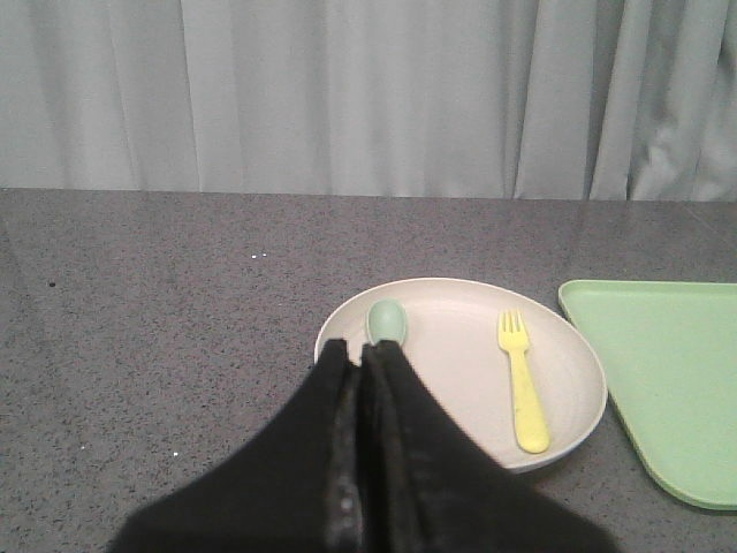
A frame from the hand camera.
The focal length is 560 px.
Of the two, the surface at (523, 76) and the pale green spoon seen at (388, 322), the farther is the surface at (523, 76).
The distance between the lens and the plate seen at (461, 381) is 18.2 inches.
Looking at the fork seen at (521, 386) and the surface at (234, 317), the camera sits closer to the fork seen at (521, 386).
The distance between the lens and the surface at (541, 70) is 27.9 inches.
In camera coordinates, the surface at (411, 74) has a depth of 28.5 inches.
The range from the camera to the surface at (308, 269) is 24.4 inches.
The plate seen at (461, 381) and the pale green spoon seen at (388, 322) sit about 3.2 inches from each other.
